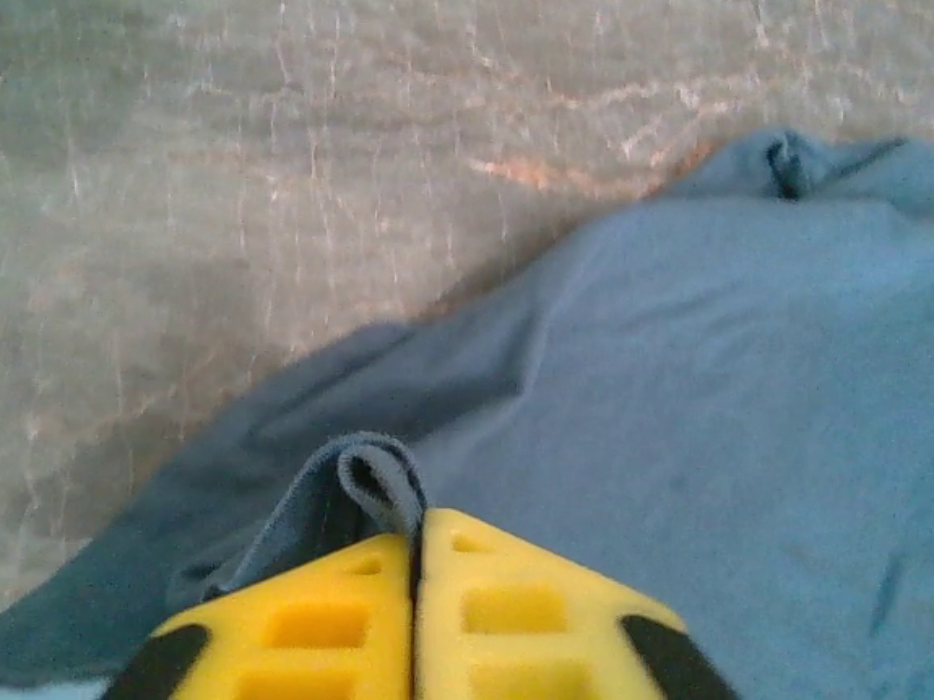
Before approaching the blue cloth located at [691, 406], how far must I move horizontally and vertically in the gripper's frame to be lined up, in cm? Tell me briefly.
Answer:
Shift 11.3 cm right and 7.6 cm down.
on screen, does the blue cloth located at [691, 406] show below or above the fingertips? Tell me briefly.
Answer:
The blue cloth located at [691, 406] appears above the fingertips in the picture.
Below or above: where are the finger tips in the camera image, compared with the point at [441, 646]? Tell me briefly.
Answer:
The finger tips appear above the point at [441, 646] in the camera image.
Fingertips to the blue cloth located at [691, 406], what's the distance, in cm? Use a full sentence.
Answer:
The blue cloth located at [691, 406] is located 20.2 cm from the end effector's fingertips.
